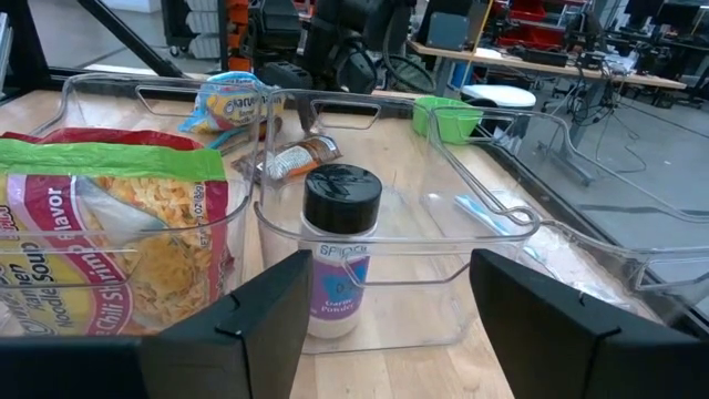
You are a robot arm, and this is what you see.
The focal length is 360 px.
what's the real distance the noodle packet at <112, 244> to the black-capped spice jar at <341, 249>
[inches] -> Best guess: 4.3 in.
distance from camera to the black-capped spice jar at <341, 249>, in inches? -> Depth: 7.8 in.
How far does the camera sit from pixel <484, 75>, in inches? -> Roughly 116.9 in from the viewpoint.
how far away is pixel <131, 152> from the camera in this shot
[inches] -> Pixel <131, 152> sits about 6.3 in away.
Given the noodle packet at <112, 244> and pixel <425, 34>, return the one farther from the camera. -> Pixel <425, 34> sits farther back.
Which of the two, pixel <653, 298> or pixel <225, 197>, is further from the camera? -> My answer is pixel <653, 298>.
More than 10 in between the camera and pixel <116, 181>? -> no
